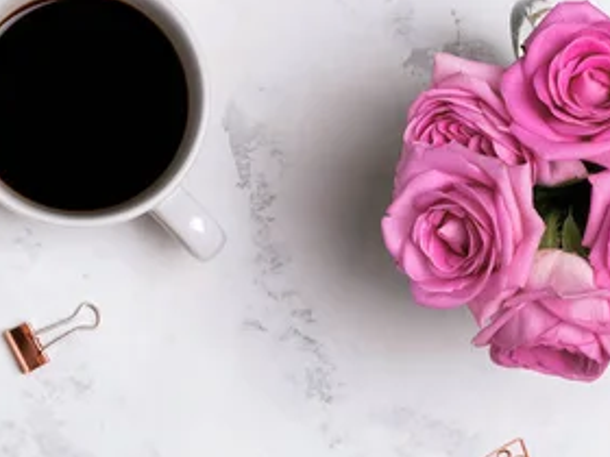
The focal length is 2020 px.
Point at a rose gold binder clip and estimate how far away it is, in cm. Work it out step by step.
Position in the image: (49, 336)
Edges: (14, 355), (99, 310)
Apparent size = sqrt((99 - 14)^2 + (355 - 310)^2) = 96 px
True size: about 4.3 cm
Distance from the camera = focal length * true size / apparent size = 2020 * 4.3 / 96 = 90.5 cm
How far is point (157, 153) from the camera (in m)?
0.853
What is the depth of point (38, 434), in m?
0.899
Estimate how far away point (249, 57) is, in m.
0.897
